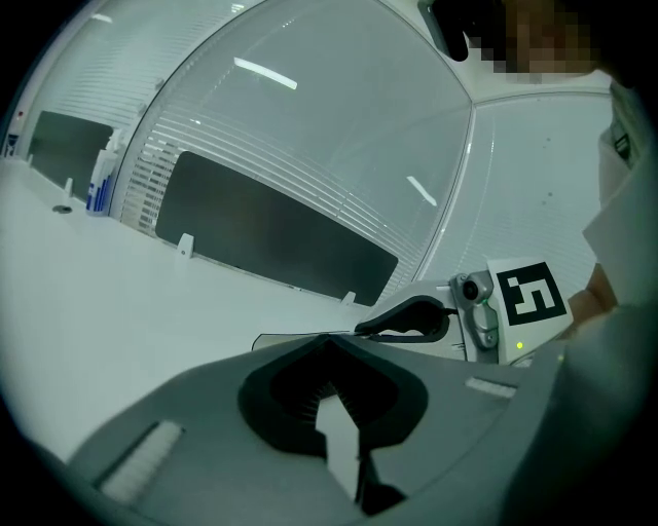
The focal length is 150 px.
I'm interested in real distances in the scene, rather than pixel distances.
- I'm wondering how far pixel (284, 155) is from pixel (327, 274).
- 37.7 centimeters.
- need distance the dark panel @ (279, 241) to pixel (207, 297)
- 22.0 centimeters.
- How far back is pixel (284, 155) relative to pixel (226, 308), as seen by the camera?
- 12.5 centimeters.
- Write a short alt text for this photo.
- Fisheye view of a gripper near a desk
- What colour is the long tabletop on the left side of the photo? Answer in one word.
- White
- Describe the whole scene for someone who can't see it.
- A fisheye camera looks past a dark gripper towards a pale work surface, with dark panels and large glass panes with striped lines behind it. A person stands on the right near a second device carrying a square black and white marker. A white bottle with blue markings stands at the far left.
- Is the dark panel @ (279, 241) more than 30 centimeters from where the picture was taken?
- Yes.
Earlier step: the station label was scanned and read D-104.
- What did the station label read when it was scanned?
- D-104
